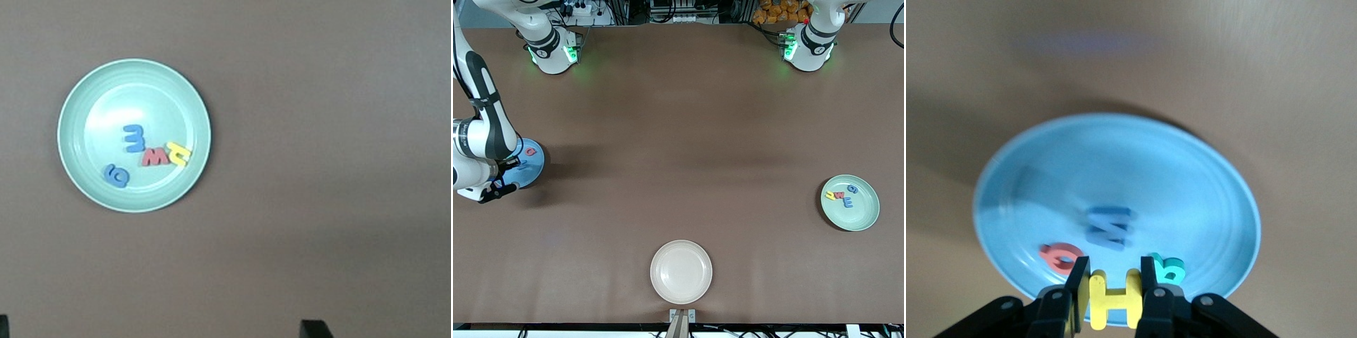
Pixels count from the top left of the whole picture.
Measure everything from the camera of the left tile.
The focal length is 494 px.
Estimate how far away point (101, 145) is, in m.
0.661
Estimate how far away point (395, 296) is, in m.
0.673
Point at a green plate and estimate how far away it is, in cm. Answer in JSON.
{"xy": [82, 102], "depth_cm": 65.1}
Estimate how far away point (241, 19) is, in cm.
65.6
